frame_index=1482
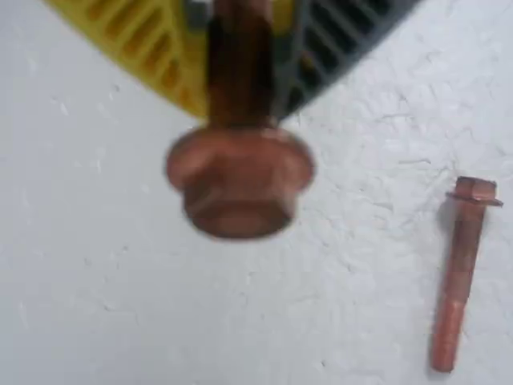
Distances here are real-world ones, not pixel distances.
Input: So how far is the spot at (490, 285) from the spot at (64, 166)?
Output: 35.9 cm
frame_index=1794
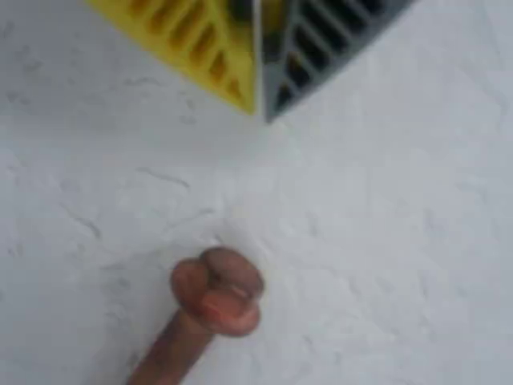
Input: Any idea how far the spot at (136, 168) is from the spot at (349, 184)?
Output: 7.9 cm
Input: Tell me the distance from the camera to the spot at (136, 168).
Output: 13.4 cm
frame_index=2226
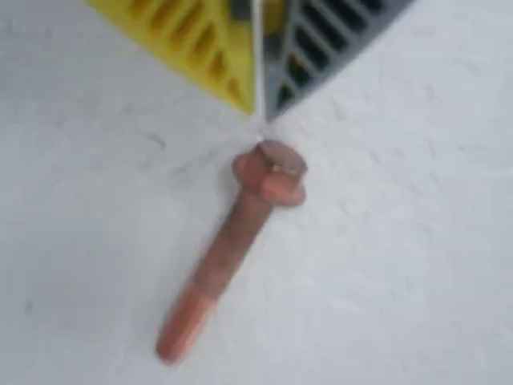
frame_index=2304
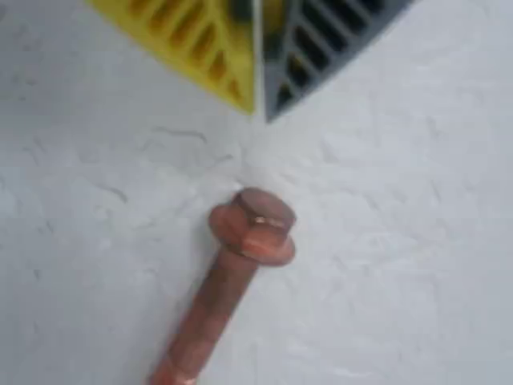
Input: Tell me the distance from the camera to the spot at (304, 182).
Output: 15.3 cm
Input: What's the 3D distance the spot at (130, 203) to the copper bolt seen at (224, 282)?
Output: 5.2 cm
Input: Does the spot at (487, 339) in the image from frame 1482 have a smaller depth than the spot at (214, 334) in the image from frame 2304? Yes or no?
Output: no
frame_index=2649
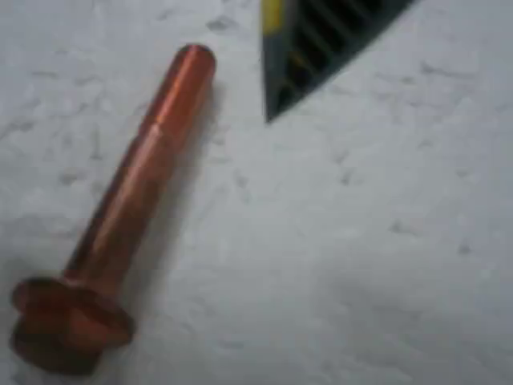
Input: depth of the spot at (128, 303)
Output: 13.7 cm
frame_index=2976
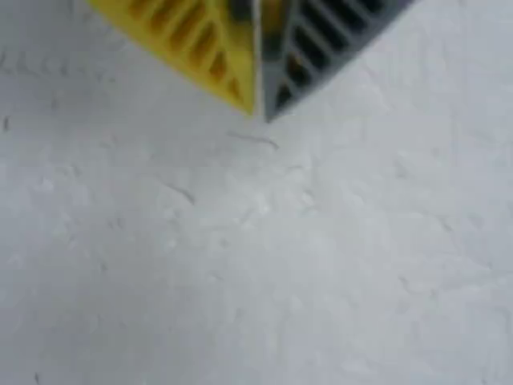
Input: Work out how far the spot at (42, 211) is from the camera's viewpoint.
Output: 15.0 cm
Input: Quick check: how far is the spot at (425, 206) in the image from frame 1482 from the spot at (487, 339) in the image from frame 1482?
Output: 11.5 cm
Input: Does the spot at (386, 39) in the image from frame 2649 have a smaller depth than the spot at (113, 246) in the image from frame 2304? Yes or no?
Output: yes
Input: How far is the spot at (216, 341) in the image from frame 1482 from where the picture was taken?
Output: 29.1 cm
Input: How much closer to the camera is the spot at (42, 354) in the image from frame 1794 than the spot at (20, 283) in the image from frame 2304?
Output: 2.5 cm
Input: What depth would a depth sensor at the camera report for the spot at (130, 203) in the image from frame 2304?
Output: 15.5 cm
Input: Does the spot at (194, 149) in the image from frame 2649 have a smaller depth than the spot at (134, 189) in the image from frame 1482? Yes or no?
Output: yes
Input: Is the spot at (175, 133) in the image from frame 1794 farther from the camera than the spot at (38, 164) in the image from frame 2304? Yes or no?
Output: no
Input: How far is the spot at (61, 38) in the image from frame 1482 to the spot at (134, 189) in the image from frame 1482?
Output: 14.4 cm
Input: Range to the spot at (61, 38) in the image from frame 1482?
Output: 31.1 cm
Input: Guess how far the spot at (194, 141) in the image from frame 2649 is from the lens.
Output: 14.9 cm
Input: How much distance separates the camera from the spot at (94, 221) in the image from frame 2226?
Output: 17.6 cm
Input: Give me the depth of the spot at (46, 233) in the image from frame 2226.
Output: 17.7 cm
